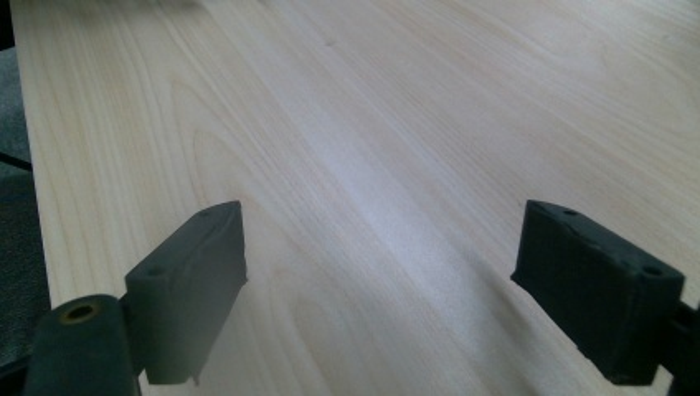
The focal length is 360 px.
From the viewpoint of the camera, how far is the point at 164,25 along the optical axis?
0.215 metres

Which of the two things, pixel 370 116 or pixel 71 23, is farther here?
pixel 71 23

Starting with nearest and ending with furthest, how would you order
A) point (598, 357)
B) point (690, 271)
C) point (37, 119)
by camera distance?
point (598, 357) < point (690, 271) < point (37, 119)

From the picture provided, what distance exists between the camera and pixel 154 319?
0.061 meters

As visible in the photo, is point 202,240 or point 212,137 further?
point 212,137

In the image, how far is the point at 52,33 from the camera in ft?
0.726

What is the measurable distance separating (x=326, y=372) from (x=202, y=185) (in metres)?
0.088

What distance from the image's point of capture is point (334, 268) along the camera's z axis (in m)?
0.123

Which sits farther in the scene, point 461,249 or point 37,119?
point 37,119

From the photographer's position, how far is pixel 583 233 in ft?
0.241

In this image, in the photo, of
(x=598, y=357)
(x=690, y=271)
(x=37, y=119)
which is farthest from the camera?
(x=37, y=119)

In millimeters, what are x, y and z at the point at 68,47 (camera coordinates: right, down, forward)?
(-167, -90, 212)

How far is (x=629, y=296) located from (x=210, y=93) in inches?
7.03

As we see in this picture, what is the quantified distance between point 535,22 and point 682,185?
0.347 feet

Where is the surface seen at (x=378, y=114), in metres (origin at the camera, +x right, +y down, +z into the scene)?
(0.013, -0.037, 0.159)

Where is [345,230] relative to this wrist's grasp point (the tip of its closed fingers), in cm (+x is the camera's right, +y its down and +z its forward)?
(-1.0, 0.5, 1.8)

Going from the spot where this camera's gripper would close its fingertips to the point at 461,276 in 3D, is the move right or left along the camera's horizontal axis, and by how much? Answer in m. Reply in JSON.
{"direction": "right", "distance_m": 0.028}

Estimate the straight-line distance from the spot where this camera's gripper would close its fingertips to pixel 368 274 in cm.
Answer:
2.1

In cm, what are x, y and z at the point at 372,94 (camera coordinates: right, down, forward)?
(1.1, -4.7, 16.6)

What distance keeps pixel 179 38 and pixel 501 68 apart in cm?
17.6

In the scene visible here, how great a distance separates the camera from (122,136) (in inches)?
6.59

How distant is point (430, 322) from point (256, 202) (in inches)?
3.04

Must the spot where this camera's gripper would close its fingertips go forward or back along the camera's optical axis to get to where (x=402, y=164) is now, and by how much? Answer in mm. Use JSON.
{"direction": "forward", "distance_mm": 32}

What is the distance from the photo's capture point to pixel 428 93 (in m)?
0.164

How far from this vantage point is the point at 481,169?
5.48 inches

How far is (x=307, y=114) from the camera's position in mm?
163
